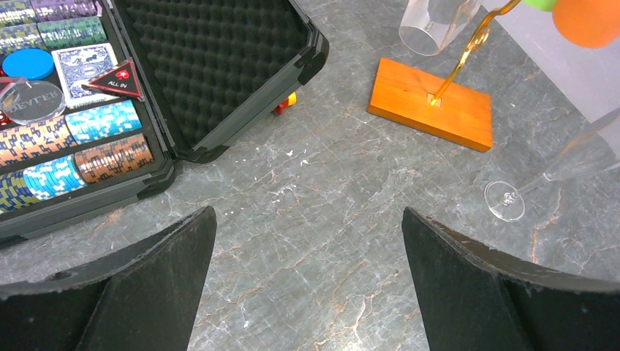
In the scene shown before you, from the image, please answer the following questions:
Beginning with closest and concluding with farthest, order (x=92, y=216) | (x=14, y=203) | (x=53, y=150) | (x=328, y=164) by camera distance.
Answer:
(x=14, y=203) < (x=53, y=150) < (x=92, y=216) < (x=328, y=164)

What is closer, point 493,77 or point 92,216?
point 92,216

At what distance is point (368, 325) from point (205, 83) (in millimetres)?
347

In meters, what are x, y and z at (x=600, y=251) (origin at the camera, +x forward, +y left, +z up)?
(0.478, -0.437, -0.114)

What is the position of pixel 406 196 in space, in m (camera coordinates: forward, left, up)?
(0.458, -0.132, -0.029)

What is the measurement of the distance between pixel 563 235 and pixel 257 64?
509 mm

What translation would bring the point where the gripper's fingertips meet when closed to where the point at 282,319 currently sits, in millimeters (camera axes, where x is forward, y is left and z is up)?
(202, 34, -142)

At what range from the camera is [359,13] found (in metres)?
0.640

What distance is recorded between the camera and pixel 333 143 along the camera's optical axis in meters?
0.476

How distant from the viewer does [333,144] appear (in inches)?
18.74

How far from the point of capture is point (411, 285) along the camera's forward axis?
398 mm

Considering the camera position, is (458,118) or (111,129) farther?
(458,118)

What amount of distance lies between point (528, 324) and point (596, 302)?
1.8cm

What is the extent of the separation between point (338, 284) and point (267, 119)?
10.03 inches

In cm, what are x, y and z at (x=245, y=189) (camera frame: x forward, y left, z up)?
(41.5, 9.2, -1.7)

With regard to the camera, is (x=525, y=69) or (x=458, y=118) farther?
(x=525, y=69)

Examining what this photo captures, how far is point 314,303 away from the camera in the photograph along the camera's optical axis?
0.366 m

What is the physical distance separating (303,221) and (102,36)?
14.29 inches

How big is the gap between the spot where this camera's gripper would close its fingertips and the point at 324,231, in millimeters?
266

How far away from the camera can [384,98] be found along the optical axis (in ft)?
1.686

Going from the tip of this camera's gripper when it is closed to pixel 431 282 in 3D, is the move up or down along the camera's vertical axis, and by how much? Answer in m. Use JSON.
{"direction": "down", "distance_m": 0.020}

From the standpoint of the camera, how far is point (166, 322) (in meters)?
0.097

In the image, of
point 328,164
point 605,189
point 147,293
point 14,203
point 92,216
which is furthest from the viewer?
point 605,189

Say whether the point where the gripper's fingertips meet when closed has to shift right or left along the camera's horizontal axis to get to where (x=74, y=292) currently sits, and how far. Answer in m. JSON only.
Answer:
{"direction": "left", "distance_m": 0.044}

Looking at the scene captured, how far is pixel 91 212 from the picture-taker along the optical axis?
0.351 m

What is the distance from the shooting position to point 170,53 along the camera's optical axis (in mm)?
412

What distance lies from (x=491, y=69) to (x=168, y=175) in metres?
0.636
